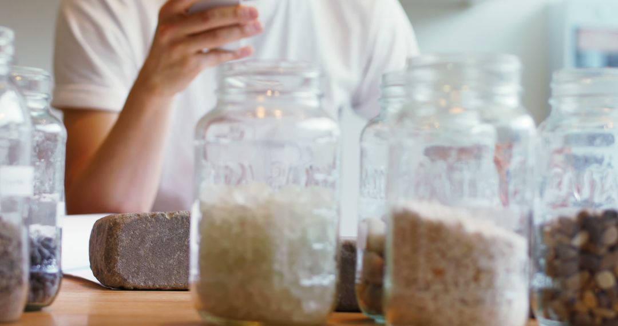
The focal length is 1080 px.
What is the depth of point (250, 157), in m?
0.694
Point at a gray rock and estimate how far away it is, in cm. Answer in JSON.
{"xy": [141, 251], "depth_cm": 89.1}
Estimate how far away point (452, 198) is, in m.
0.664
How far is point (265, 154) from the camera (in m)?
0.692
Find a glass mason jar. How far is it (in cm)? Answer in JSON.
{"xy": [376, 199], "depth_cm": 76.2}
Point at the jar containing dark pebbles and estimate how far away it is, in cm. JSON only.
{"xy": [44, 186], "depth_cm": 78.8}
